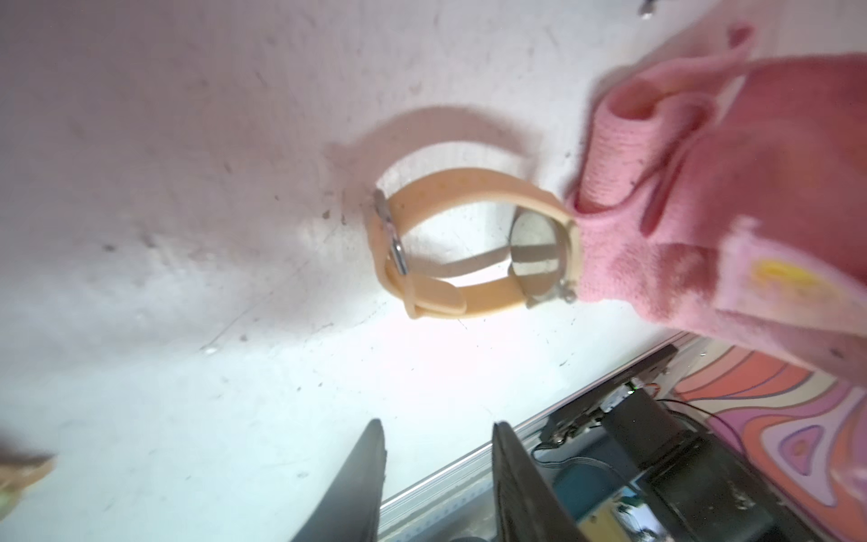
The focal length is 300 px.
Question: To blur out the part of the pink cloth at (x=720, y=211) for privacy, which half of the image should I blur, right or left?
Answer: right

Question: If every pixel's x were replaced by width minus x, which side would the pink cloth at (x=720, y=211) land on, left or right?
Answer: left

